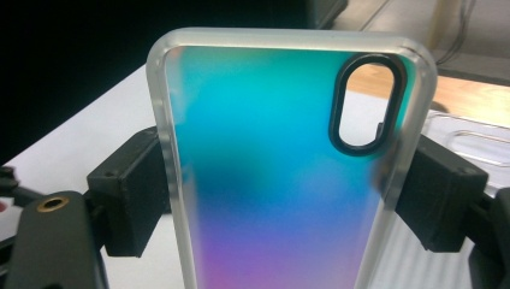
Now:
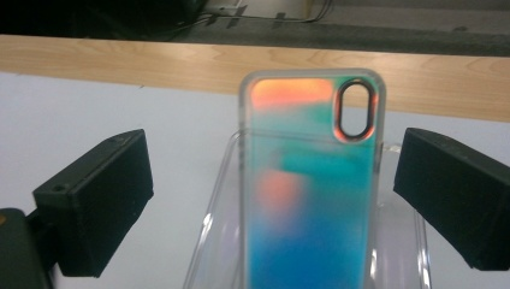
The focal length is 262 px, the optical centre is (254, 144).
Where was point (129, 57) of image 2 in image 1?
hidden
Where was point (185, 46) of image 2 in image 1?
hidden
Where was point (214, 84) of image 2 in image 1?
[372, 92]
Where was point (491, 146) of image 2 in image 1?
out of view
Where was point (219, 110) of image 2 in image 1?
[383, 108]
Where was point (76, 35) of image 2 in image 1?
hidden
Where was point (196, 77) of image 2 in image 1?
[357, 85]
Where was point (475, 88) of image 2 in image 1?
out of view
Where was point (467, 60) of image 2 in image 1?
out of view
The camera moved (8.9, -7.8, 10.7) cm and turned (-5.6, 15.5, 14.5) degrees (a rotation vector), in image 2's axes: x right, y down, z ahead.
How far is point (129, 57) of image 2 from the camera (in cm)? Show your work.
Match in image 1: hidden, so can't triangulate
Estimated depth ≈ 37.5 cm
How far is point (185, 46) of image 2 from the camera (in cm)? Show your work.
Match in image 1: hidden, so can't triangulate
Estimated depth ≈ 36.8 cm
